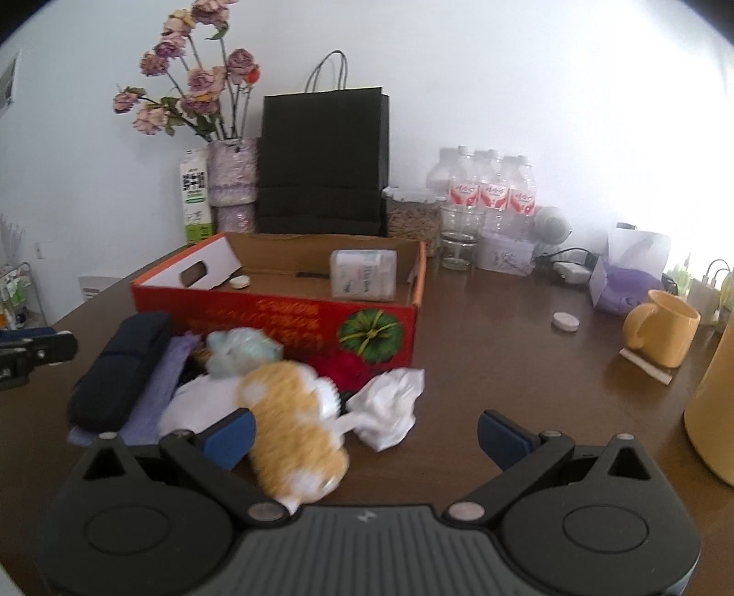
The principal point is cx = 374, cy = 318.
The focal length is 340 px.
<question>What translation vector, in cm, points from the camera to the small white lid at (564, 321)? Axes: x right, y down, z forward.</question>
<answer>(27.1, -1.3, 41.5)</answer>
<question>Camera-frame coordinates of the white plastic bottle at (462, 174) (x right, y down, z forward), in cm?</question>
<answer>(19.3, -31.6, 62.2)</answer>
<question>Determine the 3D coordinates of the glossy yellow mug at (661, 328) in the camera frame, defined as x right, y down, z forward, and express them in cm.</question>
<answer>(38.7, -0.4, 32.5)</answer>
<question>Tell me the x, y and z of the white tissue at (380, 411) as seen from the camera, in cm, with x right, y down, z forward.</question>
<answer>(1.0, 5.9, 24.6)</answer>
